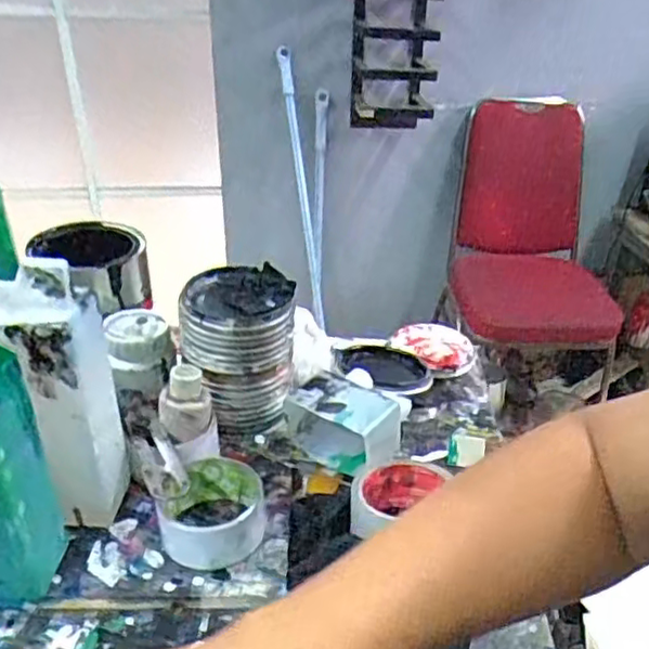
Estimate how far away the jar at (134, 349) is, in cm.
67.2
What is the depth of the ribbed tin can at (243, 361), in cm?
68.6
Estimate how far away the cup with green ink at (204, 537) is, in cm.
58.0
